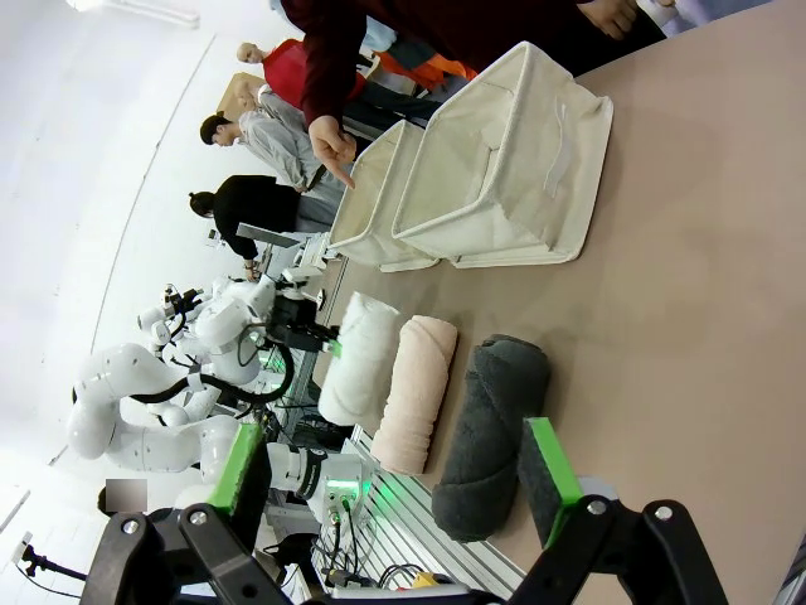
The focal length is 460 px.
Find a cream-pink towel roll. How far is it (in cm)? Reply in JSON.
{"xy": [401, 441], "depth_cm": 58.7}
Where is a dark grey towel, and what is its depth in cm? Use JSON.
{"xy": [508, 374], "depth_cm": 41.9}
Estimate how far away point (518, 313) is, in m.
0.536
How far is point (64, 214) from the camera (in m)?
3.695
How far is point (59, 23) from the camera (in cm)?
326.3
